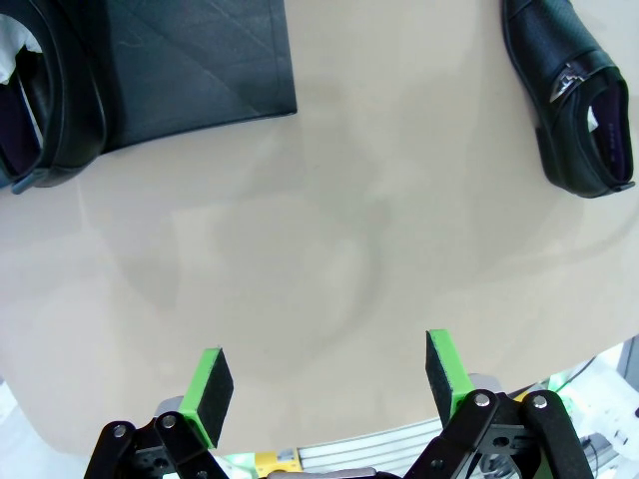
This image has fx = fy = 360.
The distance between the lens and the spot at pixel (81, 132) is 17.2 centimeters.
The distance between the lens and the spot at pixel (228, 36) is 21.5 centimeters.
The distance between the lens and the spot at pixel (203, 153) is 30.4 centimeters.
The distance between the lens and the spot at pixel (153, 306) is 34.0 centimeters.
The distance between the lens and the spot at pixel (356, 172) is 32.4 centimeters.
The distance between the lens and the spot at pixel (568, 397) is 58.0 centimeters.
